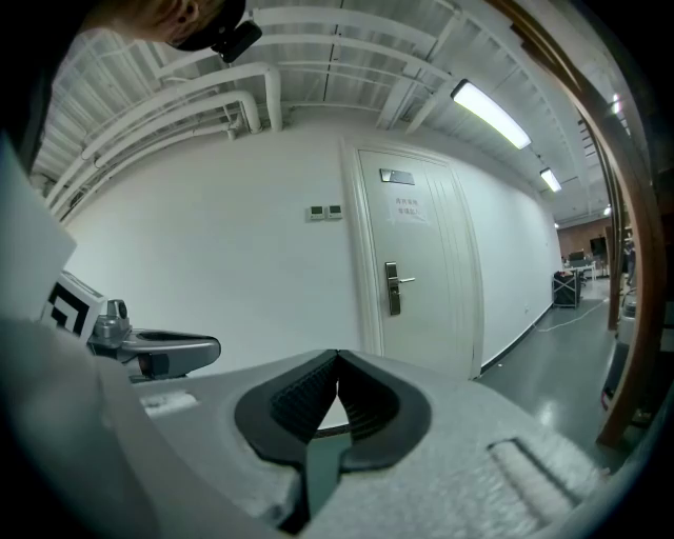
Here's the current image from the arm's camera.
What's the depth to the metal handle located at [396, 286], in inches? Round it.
The depth is 37 inches.

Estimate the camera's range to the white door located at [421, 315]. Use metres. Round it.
It's about 0.97 metres away.

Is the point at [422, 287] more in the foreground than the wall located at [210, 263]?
No

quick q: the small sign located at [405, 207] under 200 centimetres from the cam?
Yes

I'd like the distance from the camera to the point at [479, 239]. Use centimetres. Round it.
The point at [479, 239] sits about 113 centimetres away.

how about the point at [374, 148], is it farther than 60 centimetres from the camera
Yes

